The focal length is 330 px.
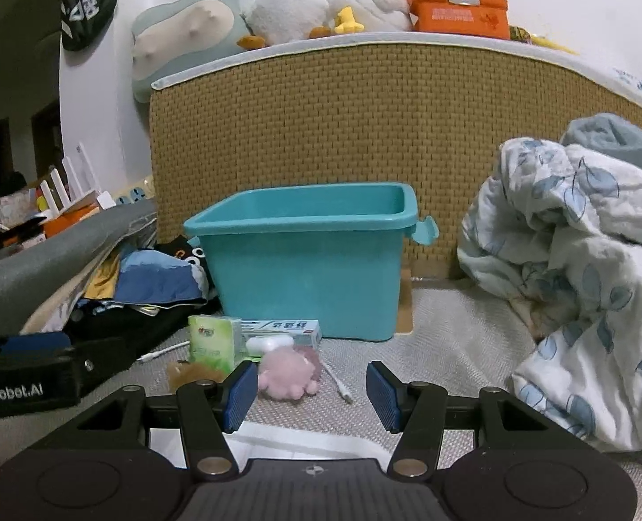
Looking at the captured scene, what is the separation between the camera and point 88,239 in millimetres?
449

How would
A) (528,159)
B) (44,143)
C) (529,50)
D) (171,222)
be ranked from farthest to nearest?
(44,143)
(171,222)
(529,50)
(528,159)

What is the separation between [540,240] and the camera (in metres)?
0.326

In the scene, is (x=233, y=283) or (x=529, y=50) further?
(x=529, y=50)

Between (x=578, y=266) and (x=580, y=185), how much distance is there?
0.078 metres

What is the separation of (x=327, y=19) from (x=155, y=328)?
656 mm

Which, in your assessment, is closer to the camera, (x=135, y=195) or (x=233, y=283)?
(x=233, y=283)

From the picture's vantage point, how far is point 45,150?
8.633ft

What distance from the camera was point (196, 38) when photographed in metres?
0.568

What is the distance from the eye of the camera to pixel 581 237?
0.236m

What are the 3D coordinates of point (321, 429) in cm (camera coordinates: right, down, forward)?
(0.1, 14.3, 25.7)

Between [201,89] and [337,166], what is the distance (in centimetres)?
31.3

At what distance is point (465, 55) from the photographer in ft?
1.504

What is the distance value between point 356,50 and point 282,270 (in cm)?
41.6

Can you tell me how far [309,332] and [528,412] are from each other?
0.298 metres

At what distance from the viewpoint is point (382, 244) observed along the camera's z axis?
32.2 cm

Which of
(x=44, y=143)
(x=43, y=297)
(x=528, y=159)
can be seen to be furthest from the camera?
(x=44, y=143)

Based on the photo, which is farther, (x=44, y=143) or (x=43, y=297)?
(x=44, y=143)

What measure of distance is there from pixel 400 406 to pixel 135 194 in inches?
30.42

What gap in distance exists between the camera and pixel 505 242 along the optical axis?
38.6 centimetres

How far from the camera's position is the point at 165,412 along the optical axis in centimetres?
7.6

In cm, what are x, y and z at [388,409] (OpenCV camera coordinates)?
(2.1, 4.4, 9.1)

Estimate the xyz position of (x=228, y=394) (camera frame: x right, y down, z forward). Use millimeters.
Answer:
(-27, 39, 90)
